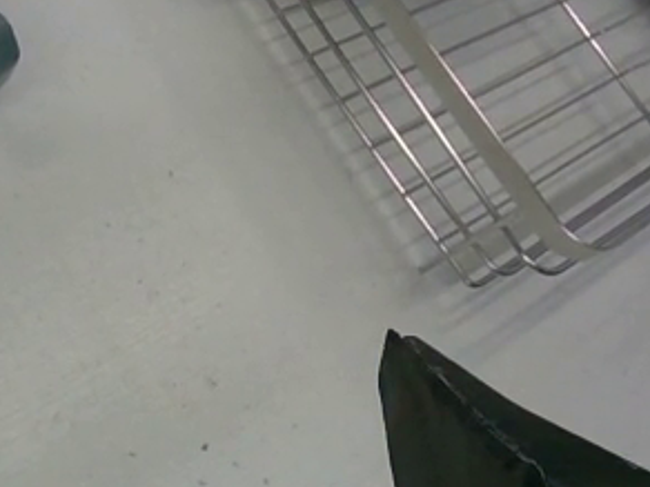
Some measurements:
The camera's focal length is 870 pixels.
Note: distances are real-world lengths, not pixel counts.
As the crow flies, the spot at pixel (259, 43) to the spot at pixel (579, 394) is 26.0 centimeters.
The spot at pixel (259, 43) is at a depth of 48.3 centimeters.
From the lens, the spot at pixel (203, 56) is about 46.2 centimeters away.
